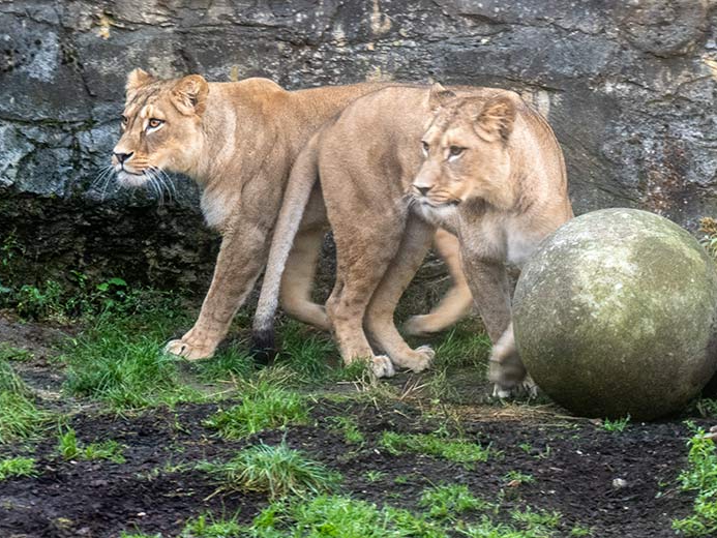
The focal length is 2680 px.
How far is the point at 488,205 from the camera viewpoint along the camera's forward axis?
13659mm

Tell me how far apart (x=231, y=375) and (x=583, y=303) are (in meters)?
3.11

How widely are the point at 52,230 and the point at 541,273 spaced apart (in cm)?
554

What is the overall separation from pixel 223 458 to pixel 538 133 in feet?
11.8

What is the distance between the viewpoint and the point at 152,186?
661 inches

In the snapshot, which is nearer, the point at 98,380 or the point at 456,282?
the point at 98,380

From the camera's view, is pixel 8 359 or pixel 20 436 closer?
pixel 20 436

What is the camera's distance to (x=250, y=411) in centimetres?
1213

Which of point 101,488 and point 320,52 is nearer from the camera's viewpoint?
point 101,488

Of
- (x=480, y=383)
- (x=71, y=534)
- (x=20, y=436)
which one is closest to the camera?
(x=71, y=534)

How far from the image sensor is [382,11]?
1661 cm

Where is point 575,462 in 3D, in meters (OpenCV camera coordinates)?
(0.90, 0.80, 11.11)

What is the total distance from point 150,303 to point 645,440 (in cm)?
603

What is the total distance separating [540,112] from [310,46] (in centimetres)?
150

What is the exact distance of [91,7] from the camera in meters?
16.7

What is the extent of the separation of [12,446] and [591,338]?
2.58 metres

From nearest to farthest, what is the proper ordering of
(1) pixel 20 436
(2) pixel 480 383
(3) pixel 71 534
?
(3) pixel 71 534 < (1) pixel 20 436 < (2) pixel 480 383

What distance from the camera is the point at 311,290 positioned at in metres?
16.8

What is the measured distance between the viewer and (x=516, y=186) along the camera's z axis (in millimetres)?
13472

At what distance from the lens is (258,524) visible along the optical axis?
371 inches

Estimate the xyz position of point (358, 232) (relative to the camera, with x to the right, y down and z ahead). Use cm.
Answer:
(0, -21, 1504)

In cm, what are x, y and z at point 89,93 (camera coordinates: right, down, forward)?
(-168, -110, 1677)

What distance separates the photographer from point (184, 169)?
1557cm
